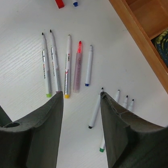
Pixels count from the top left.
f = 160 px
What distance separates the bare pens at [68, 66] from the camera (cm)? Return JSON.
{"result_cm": 31.9}
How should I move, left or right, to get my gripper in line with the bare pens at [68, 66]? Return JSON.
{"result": "left"}
